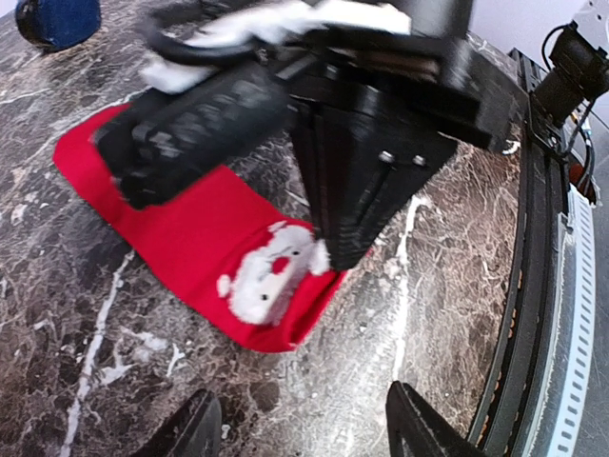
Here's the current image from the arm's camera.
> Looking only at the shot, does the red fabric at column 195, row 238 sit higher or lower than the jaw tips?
Higher
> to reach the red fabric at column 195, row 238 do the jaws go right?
No
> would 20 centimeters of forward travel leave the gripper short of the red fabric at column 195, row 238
No
